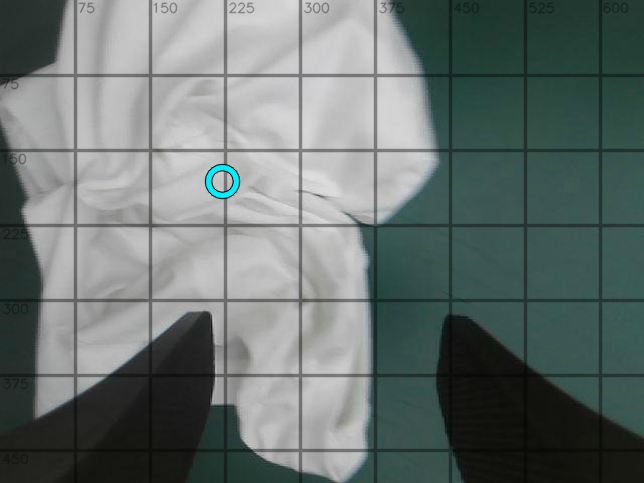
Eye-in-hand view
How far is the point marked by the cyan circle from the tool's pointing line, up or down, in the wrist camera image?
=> 0.2 in up
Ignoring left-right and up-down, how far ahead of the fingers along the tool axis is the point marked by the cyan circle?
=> about 5.0 in
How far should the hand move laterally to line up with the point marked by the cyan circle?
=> 1.9 in left
